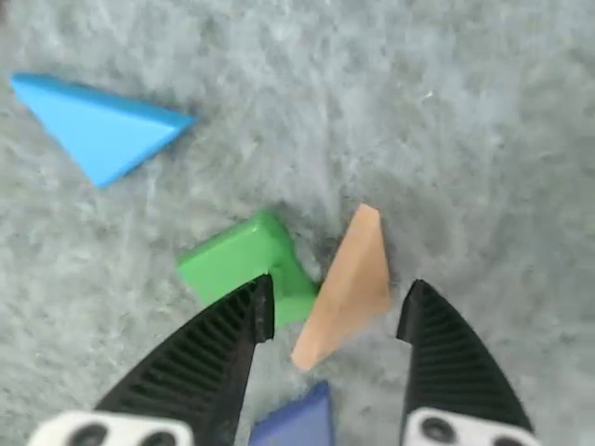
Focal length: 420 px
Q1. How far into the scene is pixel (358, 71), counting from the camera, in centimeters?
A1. 10.1

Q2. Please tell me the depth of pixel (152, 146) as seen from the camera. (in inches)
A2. 4.1

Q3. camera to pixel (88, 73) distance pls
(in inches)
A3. 4.3

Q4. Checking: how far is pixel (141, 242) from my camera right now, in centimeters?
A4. 13.3

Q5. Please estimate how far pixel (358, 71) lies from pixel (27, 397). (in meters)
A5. 0.193

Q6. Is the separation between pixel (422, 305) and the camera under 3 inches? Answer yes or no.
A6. no

